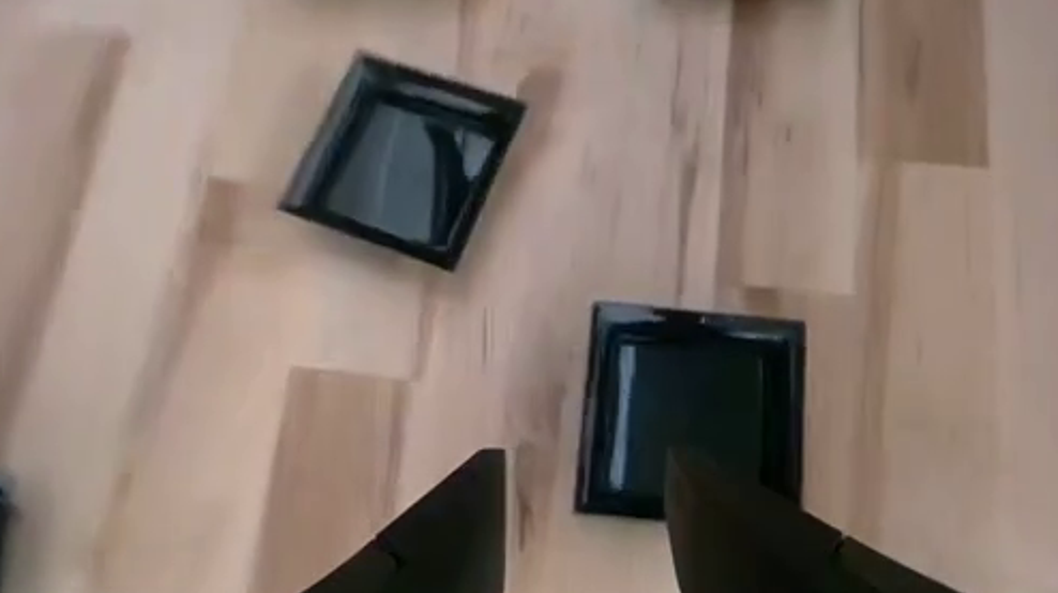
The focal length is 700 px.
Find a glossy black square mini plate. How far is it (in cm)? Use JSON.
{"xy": [403, 155], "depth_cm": 23.4}
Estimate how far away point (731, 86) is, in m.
0.24
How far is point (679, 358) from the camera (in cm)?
20.5
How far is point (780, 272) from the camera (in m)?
0.23
